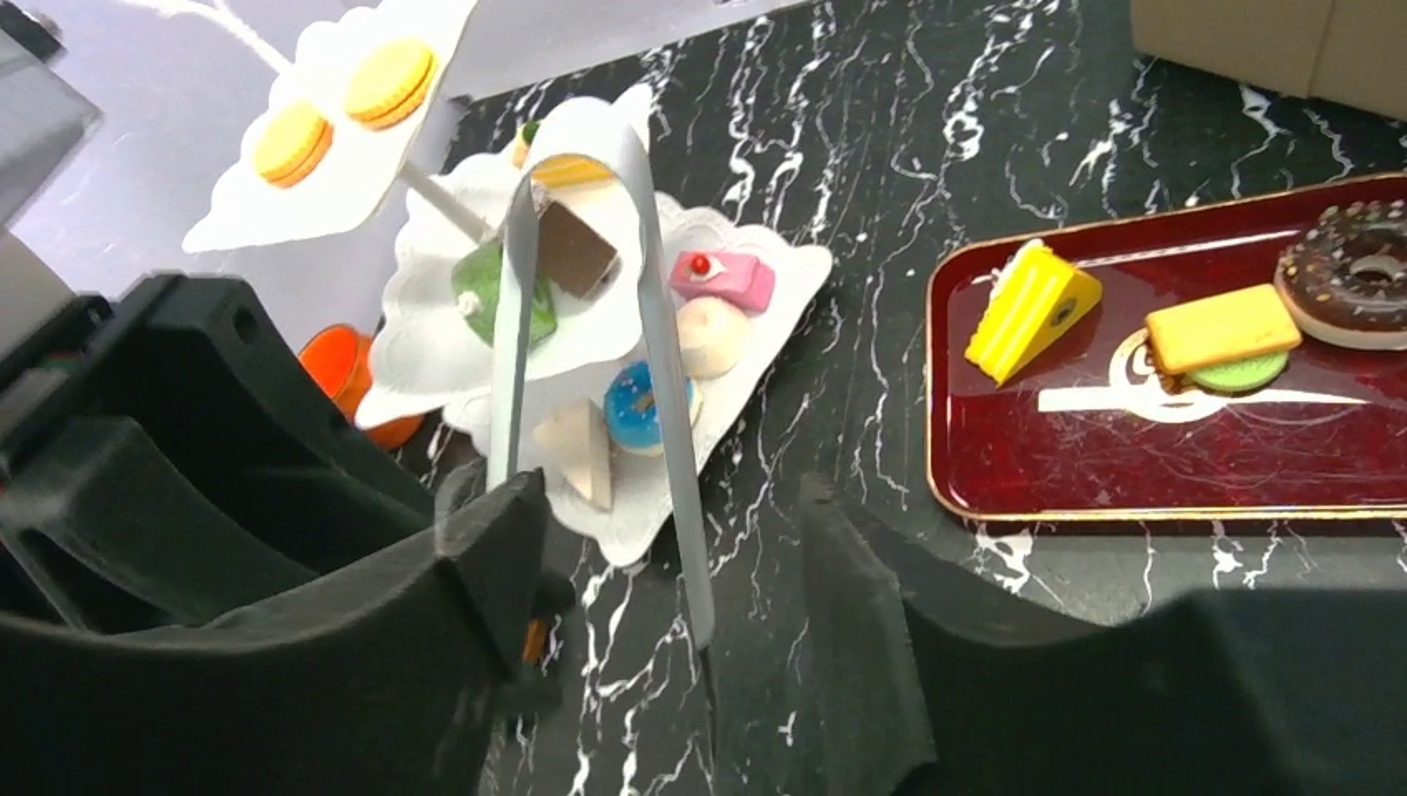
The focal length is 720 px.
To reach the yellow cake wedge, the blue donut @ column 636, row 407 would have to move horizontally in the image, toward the right.
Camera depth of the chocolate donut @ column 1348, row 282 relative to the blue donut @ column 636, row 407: closer.
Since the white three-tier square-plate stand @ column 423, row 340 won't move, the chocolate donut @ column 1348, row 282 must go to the left in the image to meet it.
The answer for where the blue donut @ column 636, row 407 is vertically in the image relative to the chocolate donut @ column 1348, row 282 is down.
